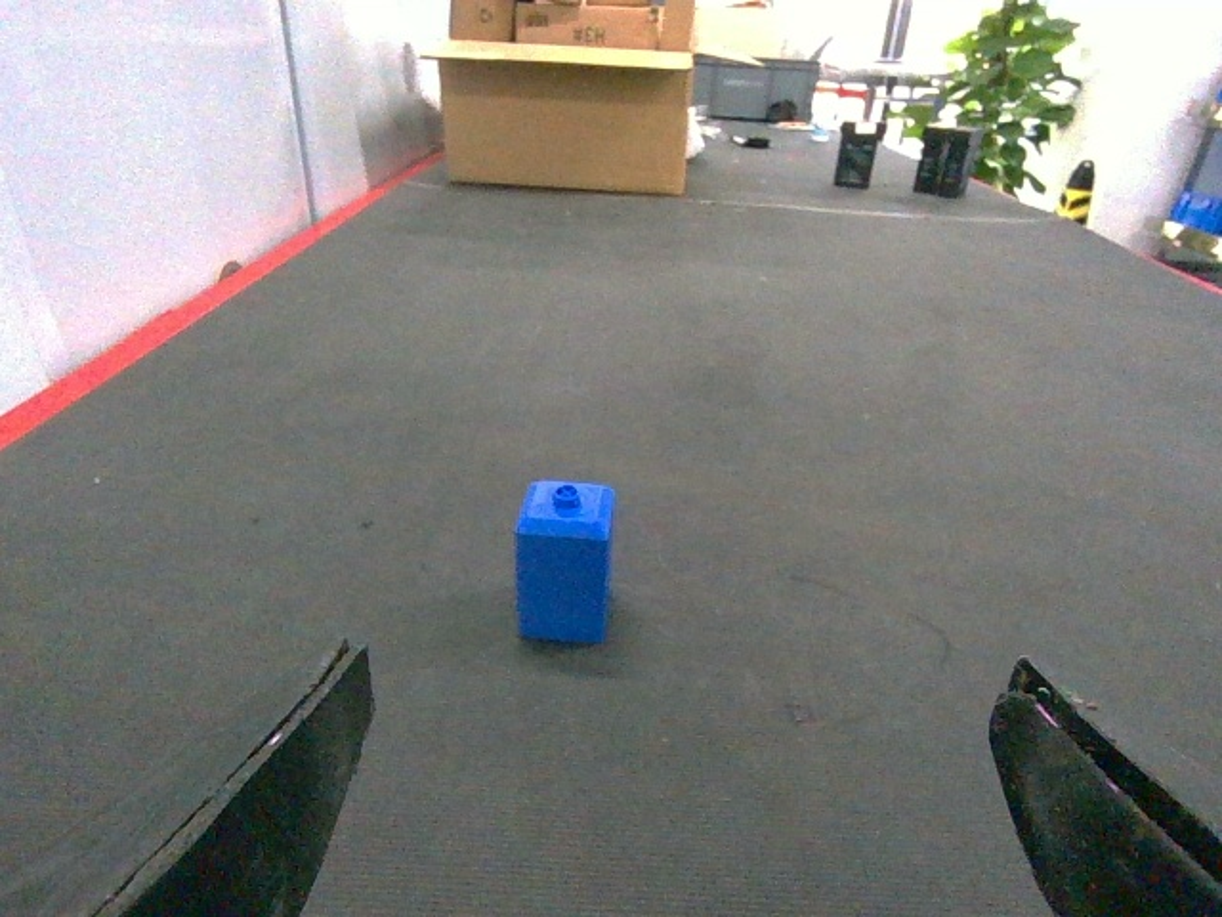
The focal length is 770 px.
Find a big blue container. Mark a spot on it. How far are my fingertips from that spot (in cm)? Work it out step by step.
Where the fingertips would meet: at (692, 648), depth ≈ 10.0 cm
Big blue container: at (566, 520), depth ≈ 36.7 cm
Ahead = object depth - fingertip depth = 36.7 - 10.0 = 26.7 cm
Right of the fingertips ≈ -3.7 cm
Down from the fingertips ≈ -0.1 cm
Distance = sqrt(ahead^2 + right^2 + down^2) = sqrt(26.7^2 + (-3.7)^2 + (-0.1)^2) = 27.0 cm
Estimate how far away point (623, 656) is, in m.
0.39
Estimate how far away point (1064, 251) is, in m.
1.21
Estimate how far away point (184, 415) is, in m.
0.60
